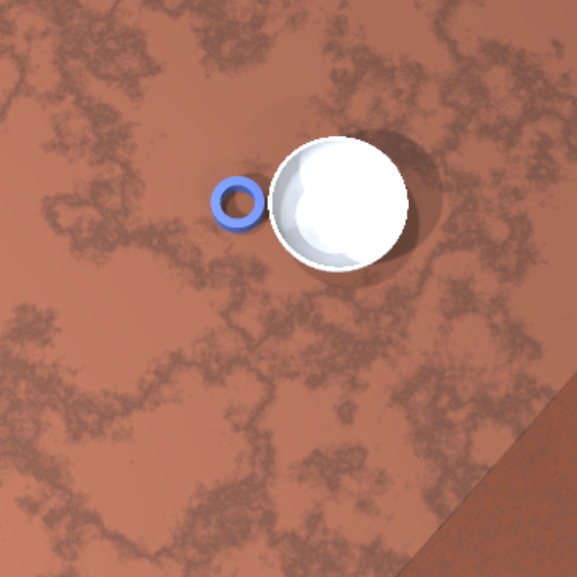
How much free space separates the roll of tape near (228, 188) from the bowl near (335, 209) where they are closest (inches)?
~0.4 in
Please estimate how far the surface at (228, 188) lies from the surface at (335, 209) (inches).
~4.0 in
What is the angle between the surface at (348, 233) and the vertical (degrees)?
~90°
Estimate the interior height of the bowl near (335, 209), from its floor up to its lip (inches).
~1.6 in
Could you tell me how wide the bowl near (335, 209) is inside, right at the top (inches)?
~4.6 in
